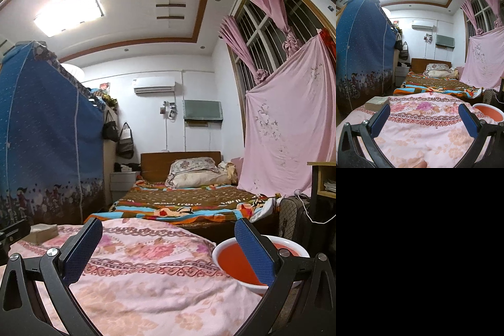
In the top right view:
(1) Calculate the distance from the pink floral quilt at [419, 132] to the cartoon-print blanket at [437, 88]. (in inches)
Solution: 39.1
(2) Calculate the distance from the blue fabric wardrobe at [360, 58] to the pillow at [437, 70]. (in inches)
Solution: 77.1
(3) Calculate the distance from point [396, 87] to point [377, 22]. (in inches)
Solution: 71.8
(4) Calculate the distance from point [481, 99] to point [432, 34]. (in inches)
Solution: 104.4
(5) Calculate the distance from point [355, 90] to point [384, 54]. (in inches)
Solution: 34.2
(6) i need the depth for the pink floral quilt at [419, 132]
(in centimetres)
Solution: 20.4
